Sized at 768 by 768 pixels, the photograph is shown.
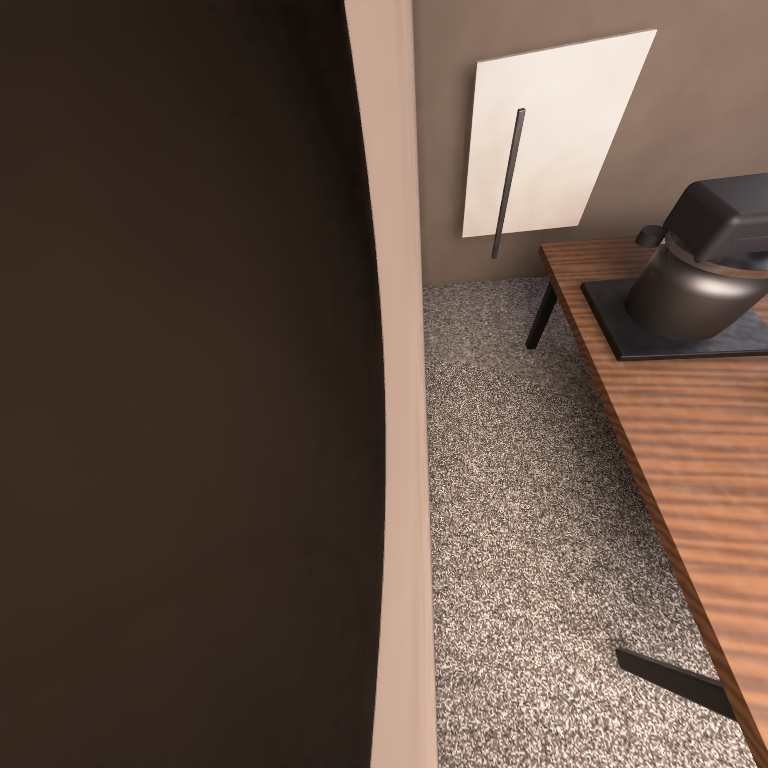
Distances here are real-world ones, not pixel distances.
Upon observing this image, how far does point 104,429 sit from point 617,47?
253.0 cm

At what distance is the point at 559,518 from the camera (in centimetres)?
164.8

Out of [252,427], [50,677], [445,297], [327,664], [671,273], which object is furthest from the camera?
[445,297]

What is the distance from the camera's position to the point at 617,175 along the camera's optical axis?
2091 millimetres

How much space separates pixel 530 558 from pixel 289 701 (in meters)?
1.80

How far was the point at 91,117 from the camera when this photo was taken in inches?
2.92

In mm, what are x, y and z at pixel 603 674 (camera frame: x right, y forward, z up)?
(980, 1289, -1297)

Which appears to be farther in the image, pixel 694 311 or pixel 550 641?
pixel 550 641

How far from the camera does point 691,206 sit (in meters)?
1.04

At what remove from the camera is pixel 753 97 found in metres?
1.73

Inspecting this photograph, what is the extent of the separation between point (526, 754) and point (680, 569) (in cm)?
106.4

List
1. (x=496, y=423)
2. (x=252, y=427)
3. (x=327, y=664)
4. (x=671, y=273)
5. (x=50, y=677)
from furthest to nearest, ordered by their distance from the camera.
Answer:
1. (x=496, y=423)
2. (x=671, y=273)
3. (x=327, y=664)
4. (x=252, y=427)
5. (x=50, y=677)

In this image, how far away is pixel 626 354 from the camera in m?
1.25

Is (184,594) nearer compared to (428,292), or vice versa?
(184,594)

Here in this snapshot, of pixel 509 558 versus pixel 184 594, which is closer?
pixel 184 594

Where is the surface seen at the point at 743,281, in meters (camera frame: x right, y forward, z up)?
(1.286, 1.033, 0.367)

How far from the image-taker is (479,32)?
1.58 m

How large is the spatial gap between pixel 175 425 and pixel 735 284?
5.493ft

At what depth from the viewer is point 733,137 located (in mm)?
1885

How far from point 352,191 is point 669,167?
294.4 cm

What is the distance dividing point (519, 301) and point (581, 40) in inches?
61.48

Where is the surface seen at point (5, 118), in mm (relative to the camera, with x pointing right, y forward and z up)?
(-77, 59, 54)

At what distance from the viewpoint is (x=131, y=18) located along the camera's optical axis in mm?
86
